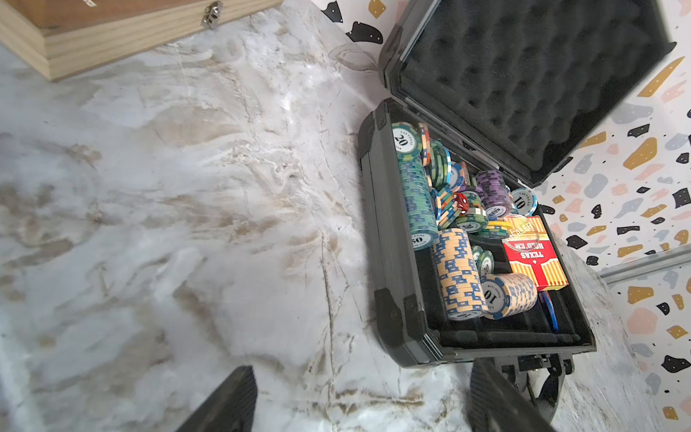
What's the depth to the tan checkered chessboard box at [113, 4]?
a. 0.35 m
b. 0.16 m
Answer: b
What's the depth to the red card box at [534, 257]?
a. 0.18 m
b. 0.34 m
Answer: b
What's the depth to the surface at [118, 208]?
a. 0.15 m
b. 0.04 m
c. 0.08 m
d. 0.29 m
Answer: a
What's the depth to the surface at [340, 86]?
a. 0.32 m
b. 1.12 m
c. 0.60 m
d. 2.09 m
Answer: a
